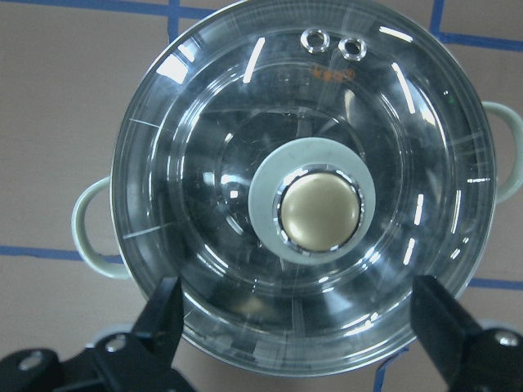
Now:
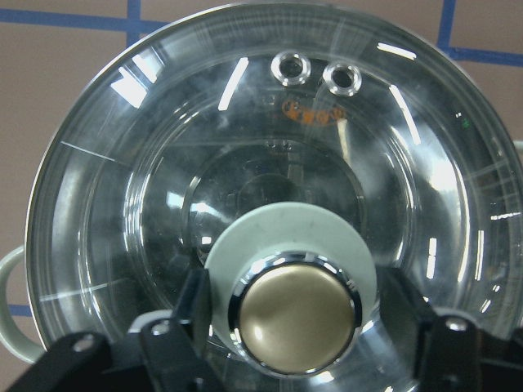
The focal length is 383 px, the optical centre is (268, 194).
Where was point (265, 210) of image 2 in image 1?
[296, 142]
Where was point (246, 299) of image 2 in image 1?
[286, 196]
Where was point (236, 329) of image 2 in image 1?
[278, 218]
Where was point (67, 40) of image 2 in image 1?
[117, 23]
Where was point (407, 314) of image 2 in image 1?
on the gripper
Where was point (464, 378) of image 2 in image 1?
on the gripper
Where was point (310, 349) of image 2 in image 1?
[329, 230]
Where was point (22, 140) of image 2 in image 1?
[78, 108]
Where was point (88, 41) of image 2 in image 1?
[135, 24]
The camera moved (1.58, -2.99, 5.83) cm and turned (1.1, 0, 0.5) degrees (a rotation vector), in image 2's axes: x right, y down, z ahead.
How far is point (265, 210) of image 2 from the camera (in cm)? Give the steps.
Match in image 1: (296, 142)
Lens distortion: small
Corrected for the turn = (296, 142) rotated by (-1.1, 0, -0.5) degrees = (296, 149)
Shift in y = 149 - 210 = -61 px
Pixels from centre = 149 - 194 = -45 px
Depth = (focal length × move down - pixels from centre × move ahead) / shift = (383 × (-2.99) - (-45) × 5.83) / (-61) = (-1145.17 - (-262.35)) / (-61) = -882.82 / (-61) = 14.5 cm
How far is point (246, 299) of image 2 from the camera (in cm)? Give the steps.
Match in image 1: (286, 196)
Lens distortion: small
Corrected for the turn = (286, 196) rotated by (-1.1, 0, -0.5) degrees = (286, 203)
Shift in y = 203 - 299 = -96 px
Pixels from centre = 203 - 194 = 9 px
Depth = (focal length × move down - pixels from centre × move ahead) / shift = (383 × (-2.99) - 9 × 5.83) / (-96) = (-1145.17 - 52.47) / (-96) = -1197.64 / (-96) = 12.5 cm
